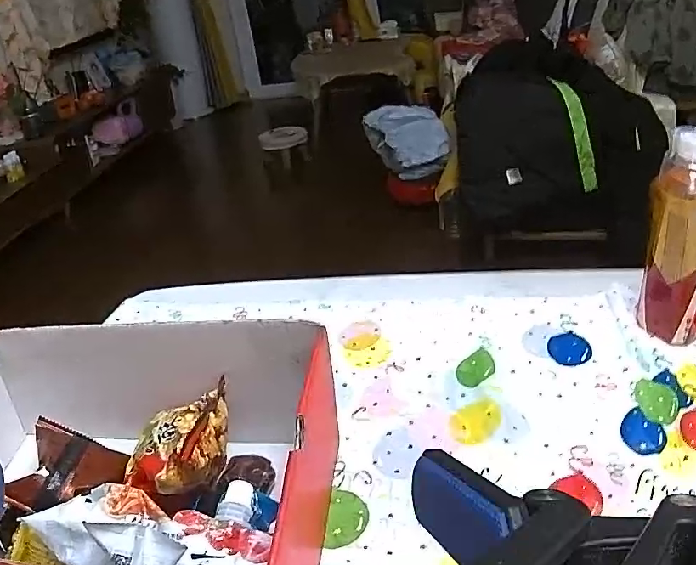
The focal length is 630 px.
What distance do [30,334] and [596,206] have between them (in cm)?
182.2

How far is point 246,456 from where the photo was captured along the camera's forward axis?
422mm

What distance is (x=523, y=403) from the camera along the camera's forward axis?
19.13 inches

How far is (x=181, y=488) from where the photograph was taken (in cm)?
36.6

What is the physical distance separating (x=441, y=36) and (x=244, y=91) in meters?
1.613

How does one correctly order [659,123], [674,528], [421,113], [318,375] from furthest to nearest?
[421,113] → [659,123] → [318,375] → [674,528]

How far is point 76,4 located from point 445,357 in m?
3.711

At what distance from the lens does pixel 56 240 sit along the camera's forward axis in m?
2.814

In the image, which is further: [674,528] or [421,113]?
[421,113]

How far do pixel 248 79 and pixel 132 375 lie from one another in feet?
15.512

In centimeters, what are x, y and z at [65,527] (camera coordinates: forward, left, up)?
(31.9, 15.6, -14.1)

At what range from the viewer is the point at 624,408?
0.462m

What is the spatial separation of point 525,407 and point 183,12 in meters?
4.580

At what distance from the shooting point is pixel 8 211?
249.3cm

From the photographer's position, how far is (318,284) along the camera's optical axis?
68.2 centimetres

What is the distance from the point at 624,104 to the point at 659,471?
1638 mm

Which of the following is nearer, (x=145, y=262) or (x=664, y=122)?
(x=664, y=122)

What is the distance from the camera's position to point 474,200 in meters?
1.919

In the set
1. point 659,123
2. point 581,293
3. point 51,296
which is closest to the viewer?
point 581,293

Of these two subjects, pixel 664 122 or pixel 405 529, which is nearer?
pixel 405 529

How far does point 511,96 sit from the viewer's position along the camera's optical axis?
1.835m

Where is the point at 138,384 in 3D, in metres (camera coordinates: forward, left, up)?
(0.454, 0.155, -0.077)

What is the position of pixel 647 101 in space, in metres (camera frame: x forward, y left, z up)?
(1.784, -0.959, 0.554)
